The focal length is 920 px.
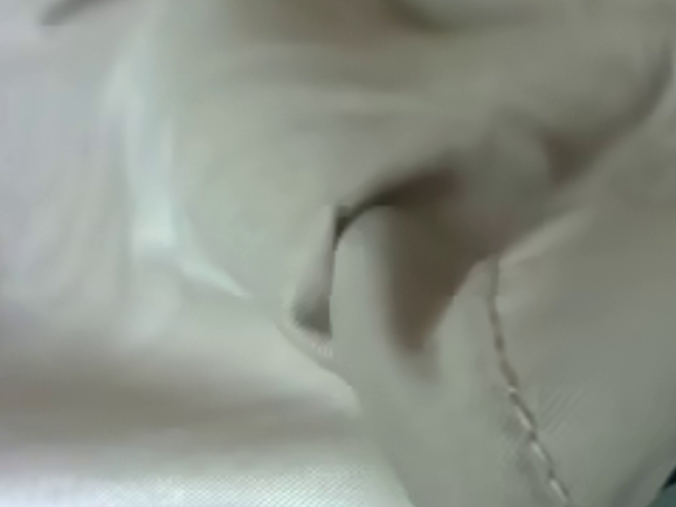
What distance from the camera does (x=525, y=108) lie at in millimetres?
290

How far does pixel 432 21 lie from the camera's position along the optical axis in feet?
1.009

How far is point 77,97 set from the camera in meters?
0.366

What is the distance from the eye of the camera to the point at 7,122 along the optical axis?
382 millimetres

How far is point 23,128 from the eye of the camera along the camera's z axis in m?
0.379

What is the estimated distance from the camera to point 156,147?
0.345 m

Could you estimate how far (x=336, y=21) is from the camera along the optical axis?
0.318 m

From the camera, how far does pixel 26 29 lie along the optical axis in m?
0.373
